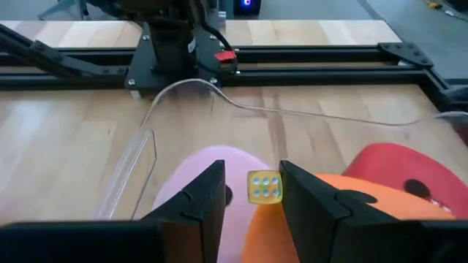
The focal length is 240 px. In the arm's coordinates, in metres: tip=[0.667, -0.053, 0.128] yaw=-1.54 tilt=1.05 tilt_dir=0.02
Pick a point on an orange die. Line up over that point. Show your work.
Orange die: pixel (264, 188)
Going straight down, the gripper lands at: (242, 247)
Offset right in the image ≈ 0.003 m
Offset up in the image ≈ -0.011 m, after correcting for the viewing angle (in raw pixels, the point is above the landing spot)
Image right, in the arm's axes = (cos(yaw), sin(yaw)) = (cos(-1.54), sin(-1.54)) = (0.031, -1.000)
Image up, in the arm's axes = (-sin(yaw), cos(yaw)) = (1.000, 0.031)
Move = offset right × image right + offset up × image up = 0.003 × (0.031, -1.000) + (-0.011) × (1.000, 0.031) = (-0.011, -0.003) m
Target = tip + move = (0.667, -0.053) + (-0.011, -0.003) = (0.656, -0.056) m
Length of the move = √((-0.011)² + (-0.003)²) = 0.011 m
Lined up to begin with (within 0.02 m)? 0.011 < 0.02, so yes
